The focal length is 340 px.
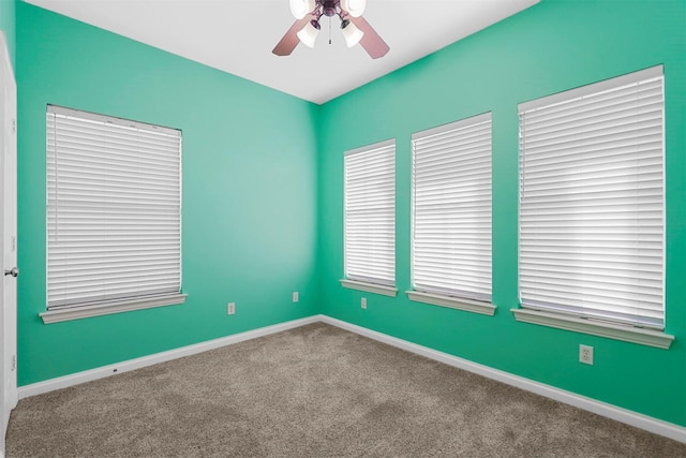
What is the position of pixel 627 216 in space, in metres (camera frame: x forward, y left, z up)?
(2.11, -1.77, 0.08)

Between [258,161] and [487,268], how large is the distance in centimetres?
260

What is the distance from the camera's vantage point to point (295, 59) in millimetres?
3240

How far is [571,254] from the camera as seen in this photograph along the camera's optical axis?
2.35 m

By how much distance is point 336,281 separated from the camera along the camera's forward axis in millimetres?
4207

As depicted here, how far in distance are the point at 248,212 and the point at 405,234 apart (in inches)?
67.6

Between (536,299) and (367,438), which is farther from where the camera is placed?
(536,299)

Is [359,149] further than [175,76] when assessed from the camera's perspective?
Yes

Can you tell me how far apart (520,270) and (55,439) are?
323cm

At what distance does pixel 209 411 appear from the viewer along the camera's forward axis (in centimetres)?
228

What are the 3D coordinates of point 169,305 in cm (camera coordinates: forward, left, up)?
(315, 161, -71)

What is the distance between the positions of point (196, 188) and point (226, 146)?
56cm

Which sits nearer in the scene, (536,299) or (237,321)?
(536,299)

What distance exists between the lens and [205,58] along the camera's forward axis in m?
3.25

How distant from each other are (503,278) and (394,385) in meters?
1.19

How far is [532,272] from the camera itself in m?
2.55

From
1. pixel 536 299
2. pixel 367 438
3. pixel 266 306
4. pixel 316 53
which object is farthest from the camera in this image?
pixel 266 306

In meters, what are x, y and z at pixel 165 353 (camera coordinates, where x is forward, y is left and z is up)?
(3.11, 1.62, -1.14)

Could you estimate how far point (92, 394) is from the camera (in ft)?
8.18

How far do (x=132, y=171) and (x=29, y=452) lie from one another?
2044mm

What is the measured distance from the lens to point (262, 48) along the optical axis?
10.0ft

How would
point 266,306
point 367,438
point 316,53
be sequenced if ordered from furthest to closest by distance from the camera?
point 266,306 > point 316,53 > point 367,438

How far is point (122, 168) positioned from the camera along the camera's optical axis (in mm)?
2896
